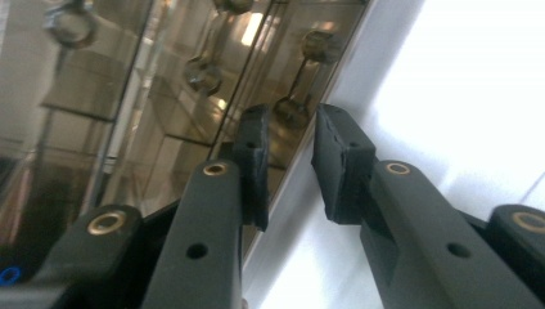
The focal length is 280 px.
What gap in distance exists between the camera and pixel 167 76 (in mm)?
85

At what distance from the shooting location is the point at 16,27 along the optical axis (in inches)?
2.55

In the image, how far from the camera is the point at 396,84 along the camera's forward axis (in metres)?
0.090

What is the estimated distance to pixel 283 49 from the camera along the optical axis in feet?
0.321

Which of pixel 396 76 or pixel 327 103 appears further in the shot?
pixel 327 103

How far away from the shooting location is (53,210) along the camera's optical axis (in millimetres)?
79

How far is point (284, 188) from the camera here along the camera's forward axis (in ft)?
0.405

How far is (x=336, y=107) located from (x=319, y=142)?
1.6cm

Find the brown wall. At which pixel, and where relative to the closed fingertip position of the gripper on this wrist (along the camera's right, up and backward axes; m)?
[89,84], offset (-0.055, 0.015, 0.031)

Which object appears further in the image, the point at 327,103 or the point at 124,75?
the point at 327,103

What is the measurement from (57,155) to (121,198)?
2.3 centimetres

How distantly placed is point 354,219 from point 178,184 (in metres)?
0.059

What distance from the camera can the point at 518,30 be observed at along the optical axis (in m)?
0.067

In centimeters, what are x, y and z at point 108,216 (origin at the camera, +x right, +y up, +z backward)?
(-3.4, -1.3, -5.7)

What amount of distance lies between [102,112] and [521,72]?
4.32 inches

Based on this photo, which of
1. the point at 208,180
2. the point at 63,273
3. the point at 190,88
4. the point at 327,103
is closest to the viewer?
the point at 63,273

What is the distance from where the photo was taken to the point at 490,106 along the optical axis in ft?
0.226

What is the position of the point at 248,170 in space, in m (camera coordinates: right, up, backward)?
(-0.007, -0.004, -0.076)
